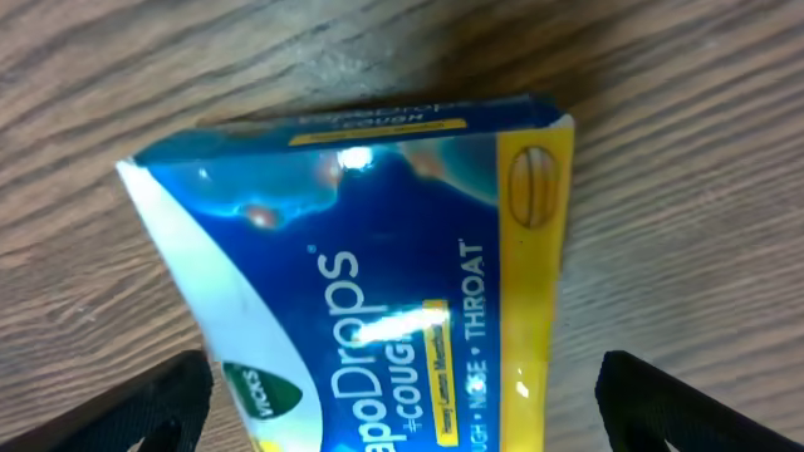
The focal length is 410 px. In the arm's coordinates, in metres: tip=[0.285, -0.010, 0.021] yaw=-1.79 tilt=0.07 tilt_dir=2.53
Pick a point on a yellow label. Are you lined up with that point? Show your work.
Yellow label: at (436, 333)
Spot straight below the gripper: (397, 373)
Error right in the image ≈ 0.009 m
Error up in the image ≈ 0.016 m
Image right, in the arm's axes = (cos(yaw), sin(yaw)) = (cos(-1.79), sin(-1.79)) = (-0.217, -0.976)
Image up, in the arm's axes = (-sin(yaw), cos(yaw)) = (0.976, -0.217)
Move = error right × image right + error up × image up = 0.009 × (-0.217, -0.976) + 0.016 × (0.976, -0.217) = (0.014, -0.012) m
New position = tip + move = (0.285, -0.010) + (0.014, -0.012) = (0.299, -0.022) m
Length of the move = √(0.014² + (-0.012)²) = 0.018 m
Lined up (within 0.02 m)? 0.018 < 0.02, so yes
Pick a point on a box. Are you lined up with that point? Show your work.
Box: at (356, 227)
Spot straight below the gripper: (397, 373)
Error right in the image ≈ -0.008 m
Error up in the image ≈ 0.039 m
Image right, in the arm's axes = (cos(yaw), sin(yaw)) = (cos(-1.79), sin(-1.79)) = (-0.217, -0.976)
Image up, in the arm's axes = (-sin(yaw), cos(yaw)) = (0.976, -0.217)
Move = error right × image right + error up × image up = -0.008 × (-0.217, -0.976) + 0.039 × (0.976, -0.217) = (0.040, -0.001) m
New position = tip + move = (0.285, -0.010) + (0.040, -0.001) = (0.325, -0.011) m
Length of the move = √(0.040² + (-0.001)²) = 0.040 m
Lined up (within 0.02 m)? 0.040 ≥ 0.02, so no
